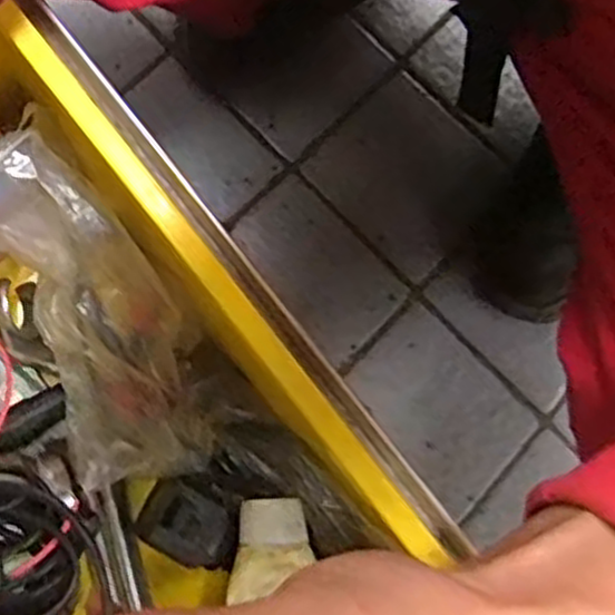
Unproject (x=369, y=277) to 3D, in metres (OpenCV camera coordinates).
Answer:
(0.053, -0.029, 0.760)

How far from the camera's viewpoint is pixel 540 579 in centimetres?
27.9

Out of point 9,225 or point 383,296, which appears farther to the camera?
point 383,296

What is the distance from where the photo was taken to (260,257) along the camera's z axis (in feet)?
2.396

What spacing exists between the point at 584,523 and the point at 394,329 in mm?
466

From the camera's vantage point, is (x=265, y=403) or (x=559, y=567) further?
(x=265, y=403)

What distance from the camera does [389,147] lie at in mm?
775

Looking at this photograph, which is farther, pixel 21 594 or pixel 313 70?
pixel 313 70

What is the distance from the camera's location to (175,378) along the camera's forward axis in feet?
1.473

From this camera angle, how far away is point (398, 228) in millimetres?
770

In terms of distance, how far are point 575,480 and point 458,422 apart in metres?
0.459

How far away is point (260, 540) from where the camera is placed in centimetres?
44.1

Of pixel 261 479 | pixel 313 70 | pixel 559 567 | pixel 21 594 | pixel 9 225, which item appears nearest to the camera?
pixel 21 594

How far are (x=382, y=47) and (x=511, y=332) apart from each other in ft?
0.970

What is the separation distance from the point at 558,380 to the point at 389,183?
0.754 feet

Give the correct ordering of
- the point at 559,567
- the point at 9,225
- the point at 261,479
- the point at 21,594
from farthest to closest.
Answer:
the point at 261,479
the point at 9,225
the point at 559,567
the point at 21,594

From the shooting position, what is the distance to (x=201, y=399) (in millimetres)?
446

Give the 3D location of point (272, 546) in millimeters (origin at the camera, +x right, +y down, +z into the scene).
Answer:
(-20, 118, 440)

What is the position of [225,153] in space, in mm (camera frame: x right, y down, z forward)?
(-75, -142, 745)

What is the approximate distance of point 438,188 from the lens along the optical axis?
776mm

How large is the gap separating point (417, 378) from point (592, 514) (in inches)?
18.16

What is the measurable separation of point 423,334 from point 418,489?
1.260 feet

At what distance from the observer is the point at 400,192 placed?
77.3 cm
